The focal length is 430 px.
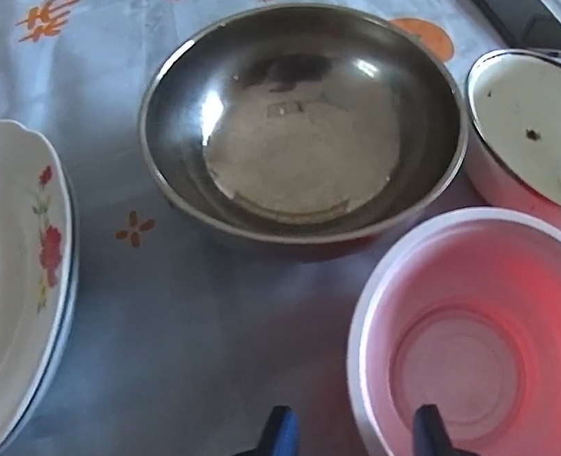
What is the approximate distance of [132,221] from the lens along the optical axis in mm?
205

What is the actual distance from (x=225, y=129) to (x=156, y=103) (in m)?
0.039

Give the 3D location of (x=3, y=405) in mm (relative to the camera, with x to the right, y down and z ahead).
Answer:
(-118, 63, 135)

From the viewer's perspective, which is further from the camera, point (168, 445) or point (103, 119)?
point (103, 119)

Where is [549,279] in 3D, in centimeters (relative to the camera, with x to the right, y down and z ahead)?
(10.9, 1.7, 14.5)

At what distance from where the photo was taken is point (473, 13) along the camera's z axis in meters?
0.280

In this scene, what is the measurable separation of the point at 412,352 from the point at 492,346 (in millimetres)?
39

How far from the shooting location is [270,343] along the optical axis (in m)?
0.175

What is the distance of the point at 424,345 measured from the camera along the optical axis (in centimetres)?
17.2

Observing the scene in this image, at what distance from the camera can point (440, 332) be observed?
0.569ft

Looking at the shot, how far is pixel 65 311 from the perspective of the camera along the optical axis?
14.7 centimetres

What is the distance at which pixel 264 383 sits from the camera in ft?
0.551

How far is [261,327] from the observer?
178mm

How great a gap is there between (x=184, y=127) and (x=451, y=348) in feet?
0.500

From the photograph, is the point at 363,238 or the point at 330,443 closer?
the point at 363,238

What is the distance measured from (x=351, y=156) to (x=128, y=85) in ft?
0.508

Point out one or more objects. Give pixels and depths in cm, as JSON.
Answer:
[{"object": "steel bowl", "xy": [302, 127], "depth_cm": 20.1}, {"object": "enamel bowl", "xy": [557, 136], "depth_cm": 21.5}, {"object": "pink plastic bowl", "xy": [488, 353], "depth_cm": 16.8}, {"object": "tabletop", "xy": [174, 322], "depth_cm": 18.1}]
